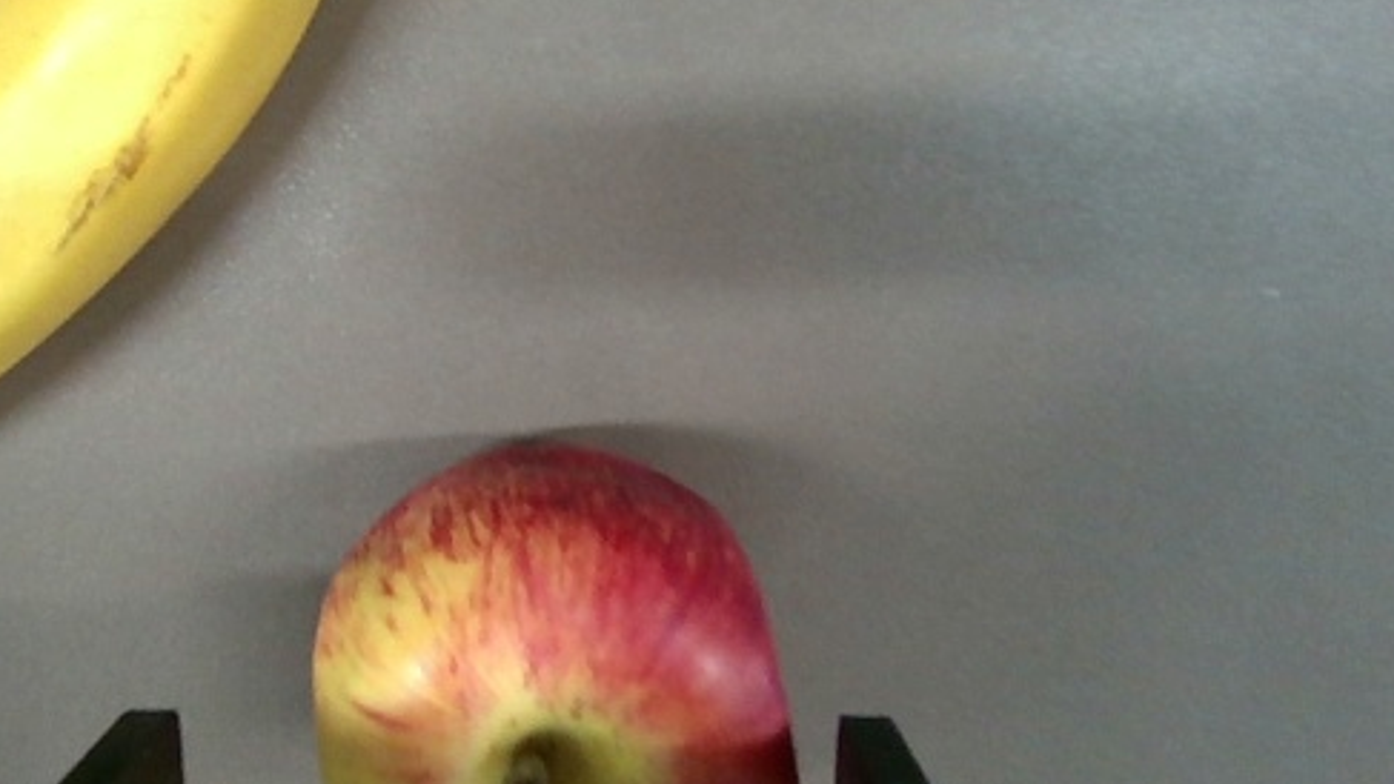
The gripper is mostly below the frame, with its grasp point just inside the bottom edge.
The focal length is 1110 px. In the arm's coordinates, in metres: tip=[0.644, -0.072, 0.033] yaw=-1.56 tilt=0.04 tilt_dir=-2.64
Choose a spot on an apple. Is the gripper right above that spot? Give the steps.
Apple: pixel (556, 722)
Spot straight below the gripper: (509, 777)
Error right in the image ≈ 0.008 m
Error up in the image ≈ 0.019 m
Image right, in the arm's axes = (cos(yaw), sin(yaw)) = (cos(-1.56), sin(-1.56)) = (0.011, -1.000)
Image up, in the arm's axes = (-sin(yaw), cos(yaw)) = (1.000, 0.011)
Move = error right × image right + error up × image up = 0.008 × (0.011, -1.000) + 0.019 × (1.000, 0.011) = (0.019, -0.008) m
Goal = tip + move = (0.644, -0.072) + (0.019, -0.008) = (0.663, -0.080) m
Distance to move = √(0.019² + (-0.008)²) = 0.021 m
Lined up (within 0.02 m)? 0.021 ≥ 0.02, so no
